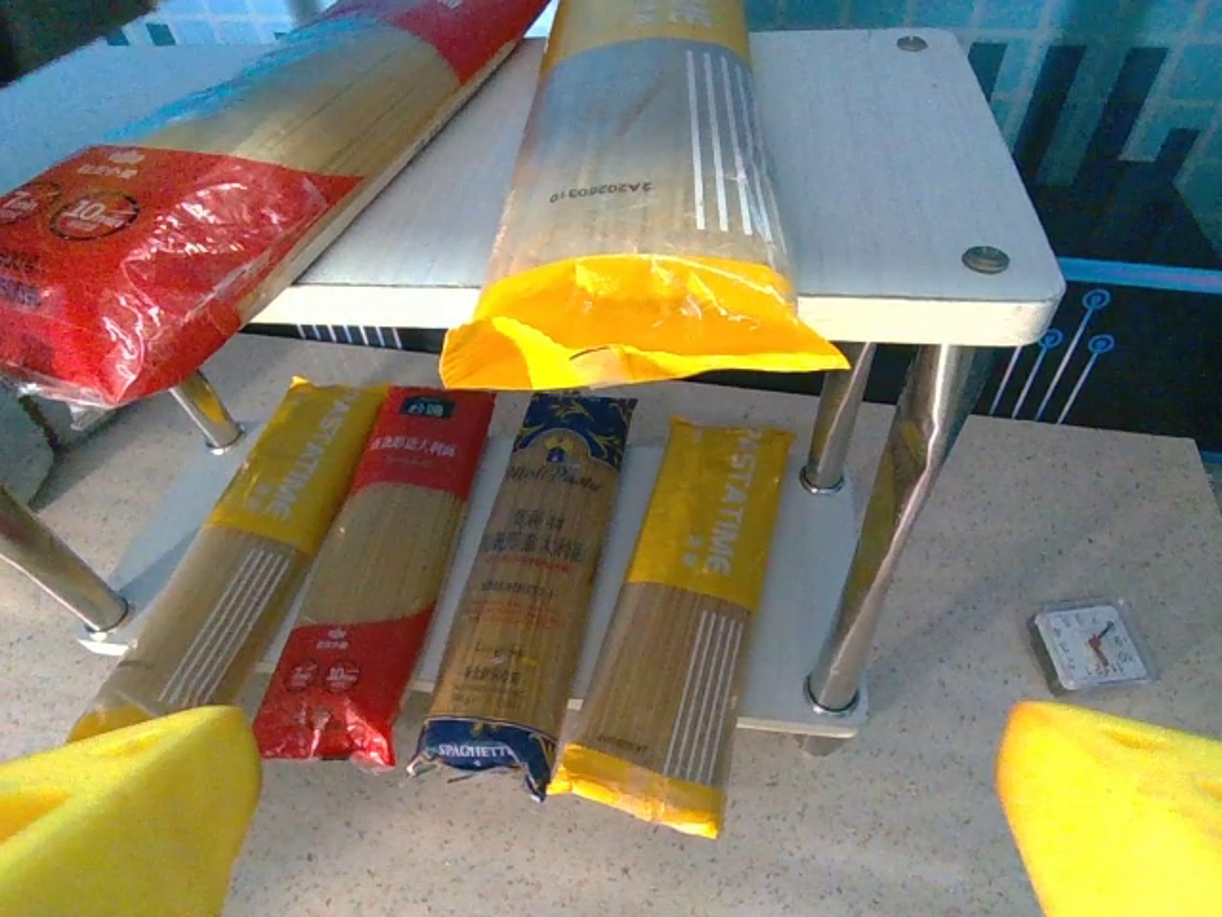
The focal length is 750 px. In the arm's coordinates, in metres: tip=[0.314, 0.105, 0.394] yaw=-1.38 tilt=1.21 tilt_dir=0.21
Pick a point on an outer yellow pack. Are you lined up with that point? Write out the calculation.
Outer yellow pack: at (249, 554)
Spot straight below the gripper: below the image
Offset right in the image ≈ -0.254 m
Offset up in the image ≈ 0.242 m
Image right, in the arm's axes = (cos(yaw), sin(yaw)) = (cos(-1.38), sin(-1.38)) = (0.190, -0.982)
Image up, in the arm's axes = (-sin(yaw), cos(yaw)) = (0.982, 0.190)
Move = offset right · image right + offset up · image up = -0.254 · (0.190, -0.982) + 0.242 · (0.982, 0.190) = (0.189, 0.295) m
New position = tip + move = (0.314, 0.105) + (0.189, 0.295) = (0.503, 0.400) m
Distance to move = √(0.189² + 0.295²) = 0.350 m
Lined up (within 0.02 m)? 0.350 ≥ 0.02, so no
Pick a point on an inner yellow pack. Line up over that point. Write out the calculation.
Inner yellow pack: at (678, 633)
Spot straight below the gripper: below the image
Offset right in the image ≈ 0.017 m
Offset up in the image ≈ 0.182 m
Image right, in the arm's axes = (cos(yaw), sin(yaw)) = (cos(-1.38), sin(-1.38)) = (0.190, -0.982)
Image up, in the arm's axes = (-sin(yaw), cos(yaw)) = (0.982, 0.190)
Move = offset right · image right + offset up · image up = 0.017 · (0.190, -0.982) + 0.182 · (0.982, 0.190) = (0.182, 0.018) m
New position = tip + move = (0.314, 0.105) + (0.182, 0.018) = (0.496, 0.123) m
Distance to move = √(0.182² + 0.018²) = 0.183 m
Lined up already (within 0.02 m)? 0.183 ≥ 0.02, so no
